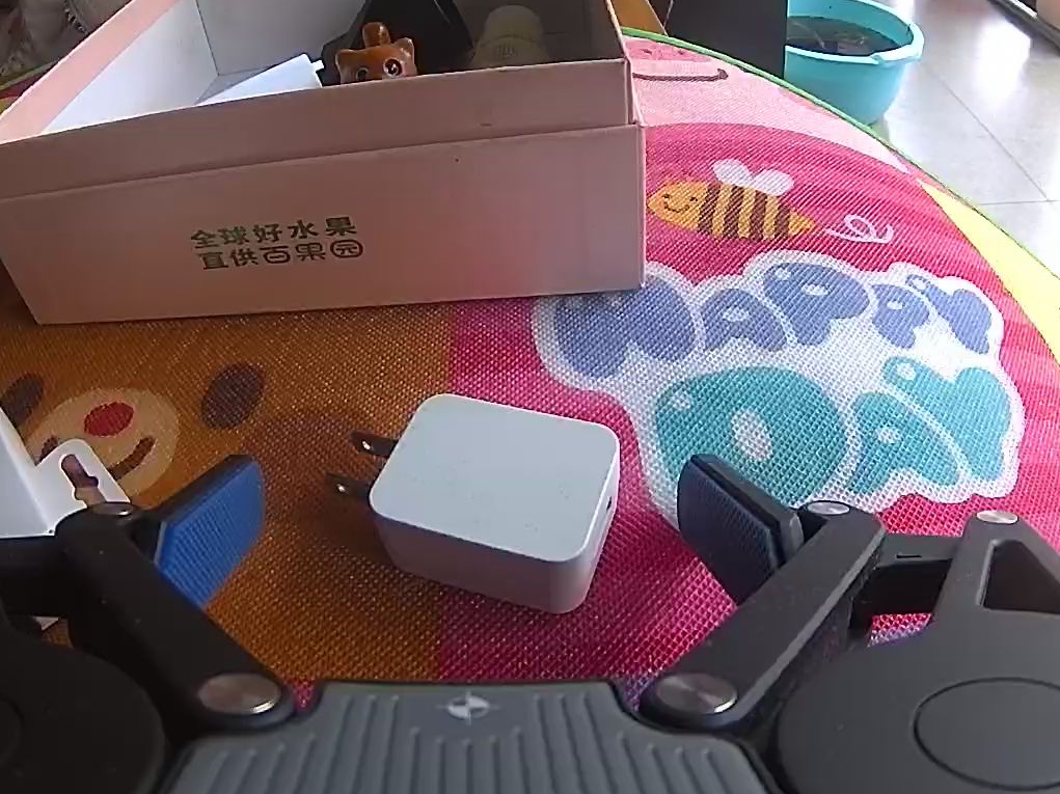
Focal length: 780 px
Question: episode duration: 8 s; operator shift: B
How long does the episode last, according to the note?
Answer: The note says the episode lasts 8 seconds.

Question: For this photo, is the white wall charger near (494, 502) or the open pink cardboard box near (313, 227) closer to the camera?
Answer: the white wall charger

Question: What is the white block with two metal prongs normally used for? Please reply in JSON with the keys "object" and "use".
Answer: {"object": "wall charger", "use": "plugging into a power outlet to charge electronic devices"}

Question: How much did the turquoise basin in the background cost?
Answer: I can't tell the basin's price from a photo.

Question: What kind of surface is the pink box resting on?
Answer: A colourful cartoon-print fabric

